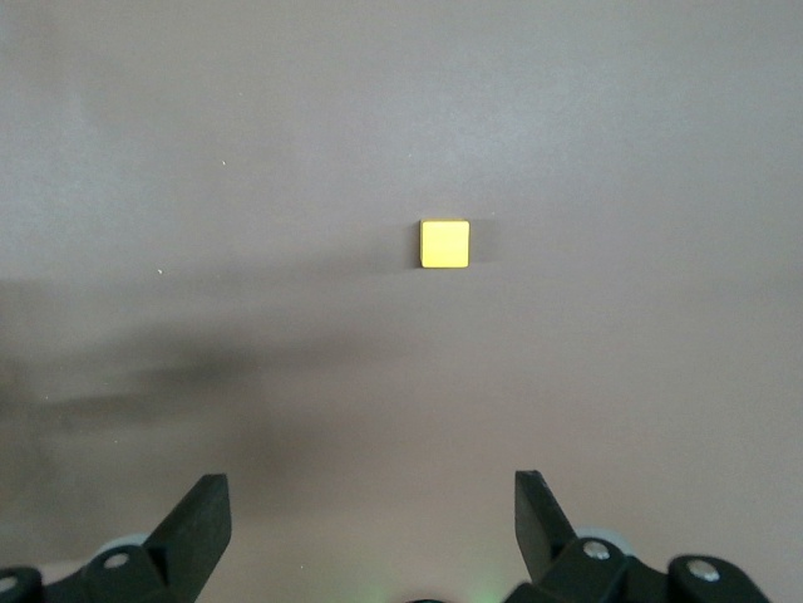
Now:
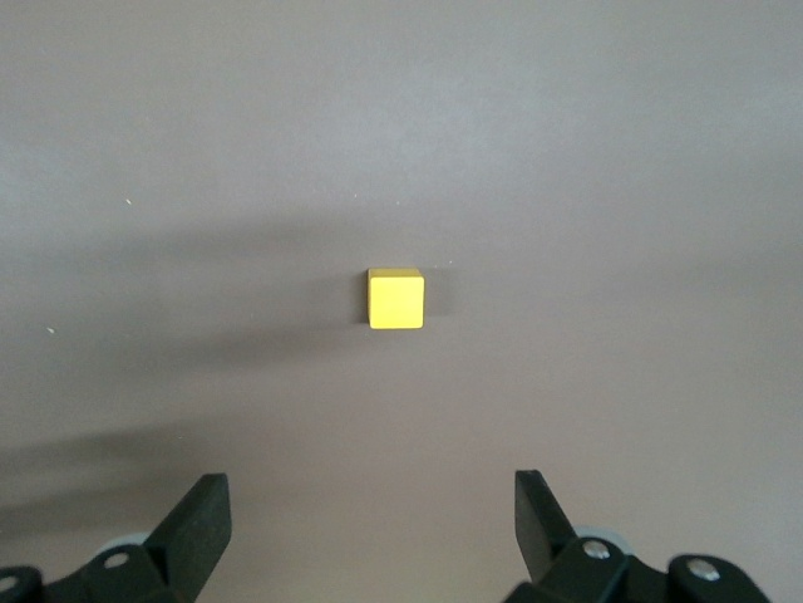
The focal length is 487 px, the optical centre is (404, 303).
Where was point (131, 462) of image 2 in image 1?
[218, 385]
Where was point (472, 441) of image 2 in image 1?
[511, 378]
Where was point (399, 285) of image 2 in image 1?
[447, 229]
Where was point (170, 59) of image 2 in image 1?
[261, 43]
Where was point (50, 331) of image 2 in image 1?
[159, 271]
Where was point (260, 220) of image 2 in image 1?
[330, 176]
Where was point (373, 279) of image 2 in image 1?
[424, 223]
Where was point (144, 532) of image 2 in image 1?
[227, 448]
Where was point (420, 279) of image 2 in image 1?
[466, 223]
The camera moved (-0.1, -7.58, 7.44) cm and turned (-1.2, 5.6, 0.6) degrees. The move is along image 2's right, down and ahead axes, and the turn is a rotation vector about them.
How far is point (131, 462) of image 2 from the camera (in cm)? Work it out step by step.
Match in image 1: (218, 385)
Lens distortion: small
Corrected for the turn = (218, 385) rotated by (1.2, -5.6, -0.6) degrees = (163, 380)
Shift in y = 380 - 462 = -82 px
Pixels from centre = 380 - 303 = 77 px
Depth = (focal length · move down - pixels from centre · move ahead) / shift = (487 · (-7.58) - 77 · 7.44) / (-82) = (-3691.46 - 572.88) / (-82) = -4264.34 / (-82) = 52.0 cm
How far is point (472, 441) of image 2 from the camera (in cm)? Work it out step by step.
Match in image 1: (511, 378)
Lens distortion: small
Corrected for the turn = (511, 378) rotated by (1.2, -5.6, -0.6) degrees = (462, 366)
Shift in y = 366 - 441 = -75 px
Pixels from centre = 366 - 303 = 63 px
Depth = (focal length · move down - pixels from centre · move ahead) / shift = (487 · (-7.58) - 63 · 7.44) / (-75) = (-3691.46 - 468.72) / (-75) = -4160.18 / (-75) = 55.5 cm
